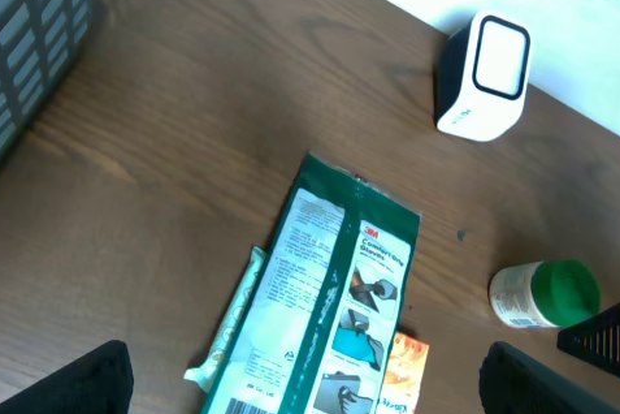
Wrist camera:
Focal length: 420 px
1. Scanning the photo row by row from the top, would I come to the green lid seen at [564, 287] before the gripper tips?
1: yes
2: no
1
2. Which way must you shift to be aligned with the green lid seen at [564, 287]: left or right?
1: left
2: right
2
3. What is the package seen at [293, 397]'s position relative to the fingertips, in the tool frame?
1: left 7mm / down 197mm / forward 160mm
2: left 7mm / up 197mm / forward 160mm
1
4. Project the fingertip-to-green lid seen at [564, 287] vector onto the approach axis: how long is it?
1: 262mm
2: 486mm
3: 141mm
1
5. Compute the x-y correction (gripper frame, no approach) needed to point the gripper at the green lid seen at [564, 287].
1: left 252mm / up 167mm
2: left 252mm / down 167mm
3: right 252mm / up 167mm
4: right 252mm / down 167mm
4
